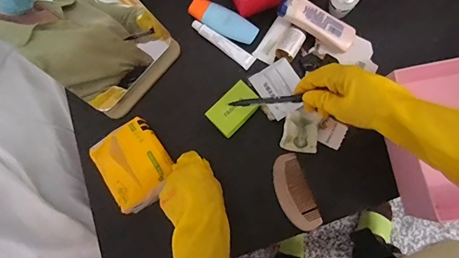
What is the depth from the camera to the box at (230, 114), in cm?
56.8
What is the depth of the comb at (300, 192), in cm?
53.8
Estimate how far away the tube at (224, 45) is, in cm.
60.6
